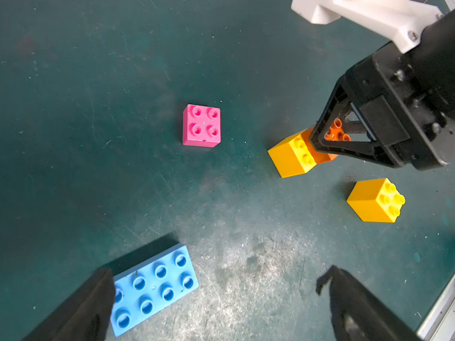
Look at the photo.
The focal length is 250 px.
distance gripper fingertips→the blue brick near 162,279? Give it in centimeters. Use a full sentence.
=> The gap between the jaw tips and the blue brick near 162,279 is about 9.9 cm.
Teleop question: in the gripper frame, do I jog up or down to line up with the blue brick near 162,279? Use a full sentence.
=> To aim directly at the blue brick near 162,279, the end effector must shift, in its own frame, down.
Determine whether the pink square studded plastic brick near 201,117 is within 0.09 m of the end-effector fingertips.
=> Nope
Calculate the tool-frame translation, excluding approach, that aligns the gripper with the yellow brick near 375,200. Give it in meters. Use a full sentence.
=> To line the gripper up with the yellow brick near 375,200 in its own frame, it should move 0.157 m right and 0.071 m down.
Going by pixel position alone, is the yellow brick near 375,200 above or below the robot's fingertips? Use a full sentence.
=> In the shot, the yellow brick near 375,200 is above the robot's fingertips.
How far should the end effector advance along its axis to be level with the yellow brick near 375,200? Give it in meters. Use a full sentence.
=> In the gripper's forward direction, the gap from the tips to the yellow brick near 375,200 measures 0.139 m.
